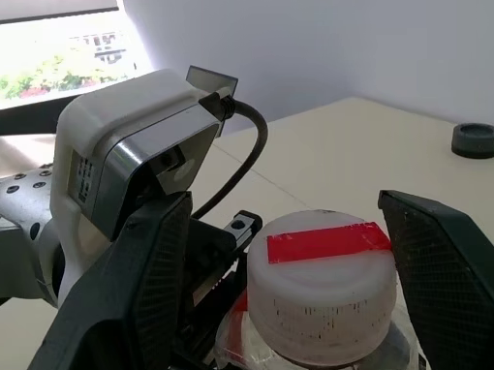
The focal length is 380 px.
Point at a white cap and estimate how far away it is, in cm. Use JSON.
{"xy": [322, 310], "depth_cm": 8.5}
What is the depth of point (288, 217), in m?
0.112
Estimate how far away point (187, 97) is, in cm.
11.9
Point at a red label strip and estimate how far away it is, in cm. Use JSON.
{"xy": [360, 237], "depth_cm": 9.6}
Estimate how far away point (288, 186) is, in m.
0.535
